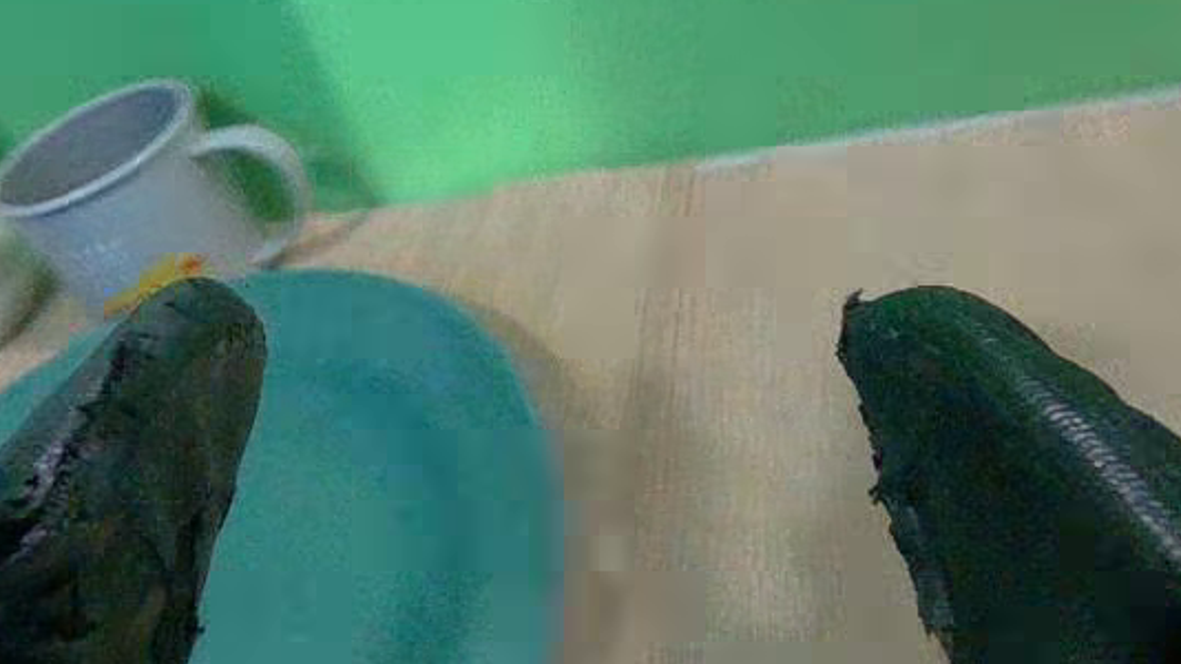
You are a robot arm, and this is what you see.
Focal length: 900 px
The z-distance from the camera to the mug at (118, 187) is 31.8cm.
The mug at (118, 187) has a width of 10.1cm.
